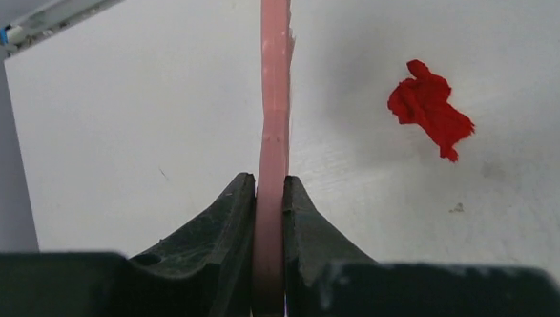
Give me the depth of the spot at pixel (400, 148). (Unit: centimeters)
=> Roughly 33.1 centimeters.
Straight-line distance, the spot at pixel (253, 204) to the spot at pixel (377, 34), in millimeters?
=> Roughly 262 millimeters.
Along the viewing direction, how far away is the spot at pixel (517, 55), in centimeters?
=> Roughly 29.7 centimeters.
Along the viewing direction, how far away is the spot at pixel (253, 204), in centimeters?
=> Roughly 11.6 centimeters.
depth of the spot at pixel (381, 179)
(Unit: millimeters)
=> Roughly 338 millimeters.
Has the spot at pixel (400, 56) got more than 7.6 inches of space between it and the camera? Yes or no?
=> Yes.
